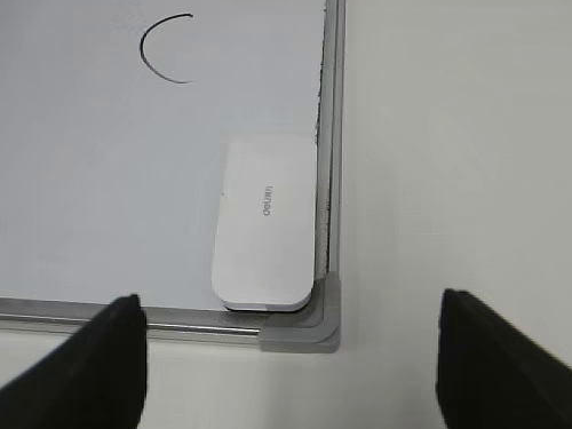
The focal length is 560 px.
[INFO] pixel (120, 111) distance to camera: 45 cm
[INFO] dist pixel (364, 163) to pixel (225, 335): 17 cm
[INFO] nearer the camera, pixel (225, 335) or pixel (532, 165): pixel (225, 335)
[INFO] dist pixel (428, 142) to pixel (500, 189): 6 cm
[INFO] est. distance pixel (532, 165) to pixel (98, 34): 38 cm
